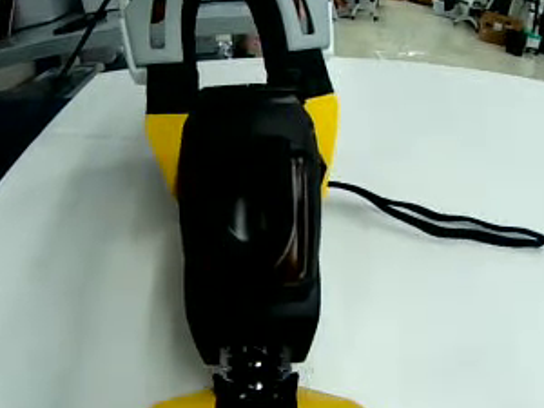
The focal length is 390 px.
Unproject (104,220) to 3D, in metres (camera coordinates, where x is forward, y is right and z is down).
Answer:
(0.214, -0.100, 0.010)

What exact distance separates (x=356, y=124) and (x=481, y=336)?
20.3cm

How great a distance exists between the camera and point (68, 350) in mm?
145

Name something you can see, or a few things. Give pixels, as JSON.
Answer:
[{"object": "case", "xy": [251, 218]}]

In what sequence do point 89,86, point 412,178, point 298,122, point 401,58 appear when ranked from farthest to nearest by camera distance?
1. point 401,58
2. point 89,86
3. point 412,178
4. point 298,122

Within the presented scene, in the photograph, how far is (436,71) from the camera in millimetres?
427

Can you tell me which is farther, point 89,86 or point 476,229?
point 89,86

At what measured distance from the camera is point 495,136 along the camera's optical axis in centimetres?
30.0

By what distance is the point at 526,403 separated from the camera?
12.1 centimetres

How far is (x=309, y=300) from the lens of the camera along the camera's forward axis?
11.7 cm

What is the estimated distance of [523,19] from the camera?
3548mm

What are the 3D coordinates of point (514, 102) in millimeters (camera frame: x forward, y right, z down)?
(370, 282, -119)

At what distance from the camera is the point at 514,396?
4.89 inches

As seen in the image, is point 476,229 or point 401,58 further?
point 401,58

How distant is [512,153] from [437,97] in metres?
0.11

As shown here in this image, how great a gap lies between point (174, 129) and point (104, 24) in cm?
93.9

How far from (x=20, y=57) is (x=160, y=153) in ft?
3.31

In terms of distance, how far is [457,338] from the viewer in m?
0.15
